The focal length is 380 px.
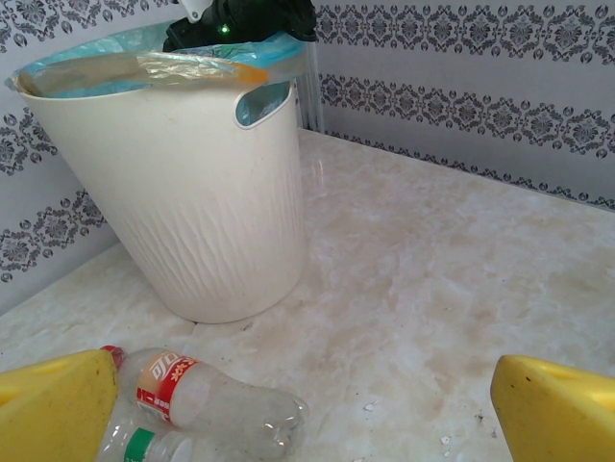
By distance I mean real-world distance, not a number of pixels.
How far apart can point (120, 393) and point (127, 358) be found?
0.126ft

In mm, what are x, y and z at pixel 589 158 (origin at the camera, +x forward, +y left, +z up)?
(576, -445, 117)

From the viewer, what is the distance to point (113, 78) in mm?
262

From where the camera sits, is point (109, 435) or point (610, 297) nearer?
point (109, 435)

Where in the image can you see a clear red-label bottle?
[207,399]

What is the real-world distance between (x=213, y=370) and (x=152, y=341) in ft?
0.431

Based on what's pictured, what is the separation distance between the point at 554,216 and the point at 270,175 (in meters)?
0.428

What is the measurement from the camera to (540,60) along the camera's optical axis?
1.793ft

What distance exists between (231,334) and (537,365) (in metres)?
0.413

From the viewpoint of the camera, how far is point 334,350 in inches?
16.71

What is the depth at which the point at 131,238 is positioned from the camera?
383 mm

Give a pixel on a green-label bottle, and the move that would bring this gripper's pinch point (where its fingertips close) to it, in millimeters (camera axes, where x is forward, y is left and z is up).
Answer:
(144, 446), offset (237, 139, -153)

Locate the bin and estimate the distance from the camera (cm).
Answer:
(184, 202), 34.3 cm

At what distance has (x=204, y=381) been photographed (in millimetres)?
367

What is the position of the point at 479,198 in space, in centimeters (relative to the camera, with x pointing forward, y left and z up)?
(59.1, -28.1, 5.6)

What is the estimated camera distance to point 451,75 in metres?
0.646

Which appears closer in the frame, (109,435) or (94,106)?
(94,106)

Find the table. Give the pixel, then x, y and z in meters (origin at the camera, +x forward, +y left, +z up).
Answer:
(312, 423), at (0.366, -0.011, -0.184)

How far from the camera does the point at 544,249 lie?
49.3 centimetres

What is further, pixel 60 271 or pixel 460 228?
pixel 60 271

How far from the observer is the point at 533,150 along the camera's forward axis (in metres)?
0.623
